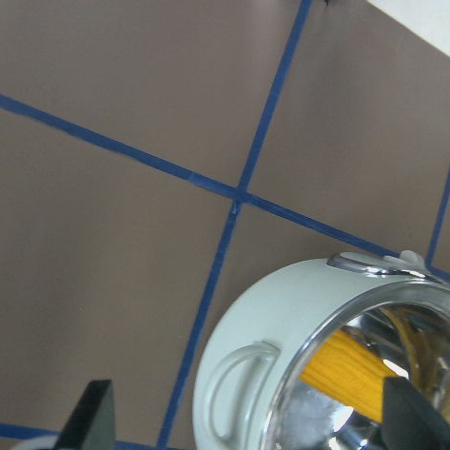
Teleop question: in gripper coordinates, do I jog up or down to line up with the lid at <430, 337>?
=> You'd move down.
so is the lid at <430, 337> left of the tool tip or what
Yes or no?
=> No.
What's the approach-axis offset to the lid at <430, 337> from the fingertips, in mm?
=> About 216 mm, forward only.
